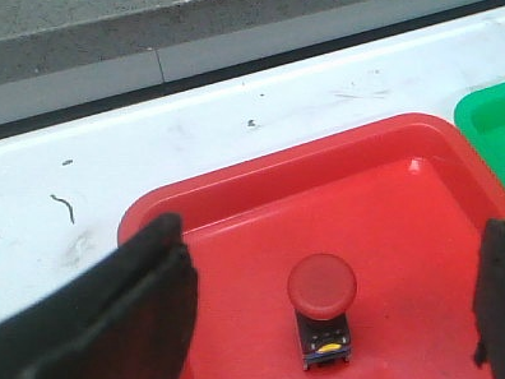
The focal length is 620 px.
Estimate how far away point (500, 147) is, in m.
0.519
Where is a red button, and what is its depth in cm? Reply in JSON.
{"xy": [322, 286], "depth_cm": 34.1}
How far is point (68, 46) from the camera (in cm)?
47.9
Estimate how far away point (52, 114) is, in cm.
53.5
